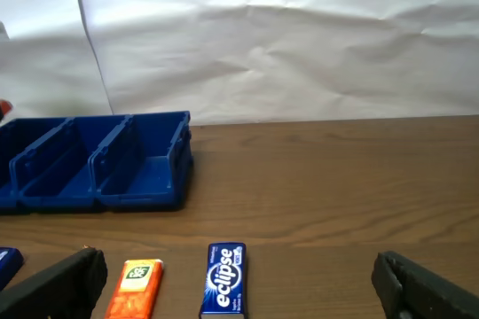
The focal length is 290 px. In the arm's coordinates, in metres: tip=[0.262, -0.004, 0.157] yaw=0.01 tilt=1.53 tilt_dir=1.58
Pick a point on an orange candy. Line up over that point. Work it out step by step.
Orange candy: pixel (131, 305)
Going straight down, the gripper lands: below the image
Offset right in the image: about -0.105 m
Offset up in the image: about 0.080 m
Image right, in the arm's axes = (cos(yaw), sin(yaw)) = (cos(0.01), sin(0.01)) = (1.000, 0.010)
Image up, in the arm's axes = (-sin(yaw), cos(yaw)) = (-0.010, 1.000)
Move = offset right * image right + offset up * image up = -0.105 * (1.000, 0.010) + 0.080 * (-0.010, 1.000) = (-0.106, 0.079) m
New position = tip + move = (0.262, -0.004) + (-0.106, 0.079) = (0.156, 0.075) m
Distance to move = sqrt((-0.106)^2 + 0.079^2) = 0.132 m
Already lined up (within 0.02 m)? 0.132 >= 0.02, so no
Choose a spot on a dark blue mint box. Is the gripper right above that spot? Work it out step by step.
Dark blue mint box: pixel (223, 305)
Going straight down, the gripper lands: below the image
Offset right in the image: about -0.024 m
Offset up in the image: about 0.076 m
Image right, in the arm's axes = (cos(yaw), sin(yaw)) = (cos(0.01), sin(0.01)) = (1.000, 0.010)
Image up, in the arm's axes = (-sin(yaw), cos(yaw)) = (-0.010, 1.000)
Move = offset right * image right + offset up * image up = -0.024 * (1.000, 0.010) + 0.076 * (-0.010, 1.000) = (-0.025, 0.076) m
New position = tip + move = (0.262, -0.004) + (-0.025, 0.076) = (0.237, 0.072) m
Distance to move = sqrt((-0.025)^2 + 0.076^2) = 0.080 m
Lined up (within 0.02 m)? 0.080 >= 0.02, so no
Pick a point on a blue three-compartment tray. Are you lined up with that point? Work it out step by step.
Blue three-compartment tray: pixel (64, 162)
Going straight down, the gripper lands: below the image
Offset right in the image: about -0.285 m
Offset up in the image: about 0.306 m
Image right, in the arm's axes = (cos(yaw), sin(yaw)) = (cos(0.01), sin(0.01)) = (1.000, 0.010)
Image up, in the arm's axes = (-sin(yaw), cos(yaw)) = (-0.010, 1.000)
Move = offset right * image right + offset up * image up = -0.285 * (1.000, 0.010) + 0.306 * (-0.010, 1.000) = (-0.288, 0.303) m
New position = tip + move = (0.262, -0.004) + (-0.288, 0.303) = (-0.026, 0.299) m
Distance to move = sqrt((-0.288)^2 + 0.303^2) = 0.418 m
Lined up (within 0.02 m)? 0.418 >= 0.02, so no
